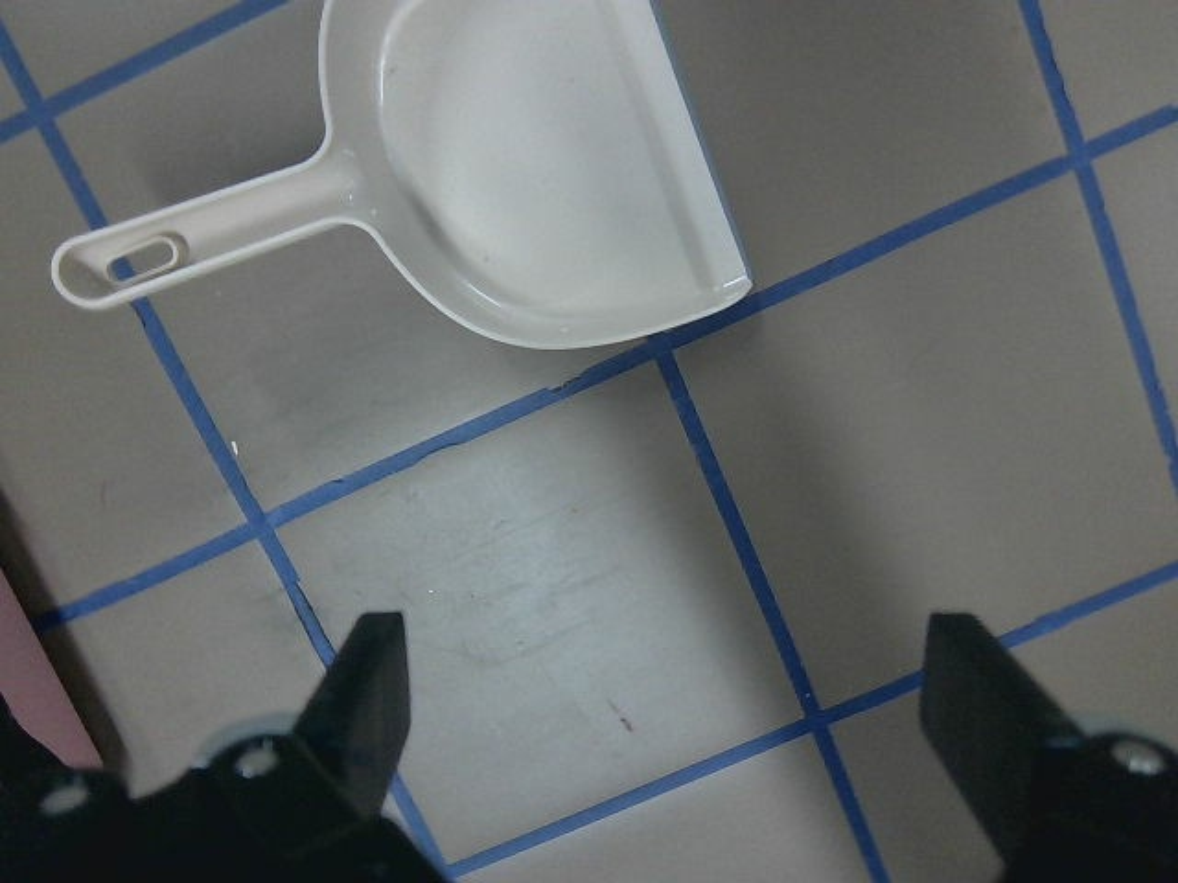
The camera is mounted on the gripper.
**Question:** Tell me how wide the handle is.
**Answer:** Roughly 37 mm

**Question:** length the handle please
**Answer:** Roughly 153 mm

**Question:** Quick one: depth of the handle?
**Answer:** Roughly 451 mm

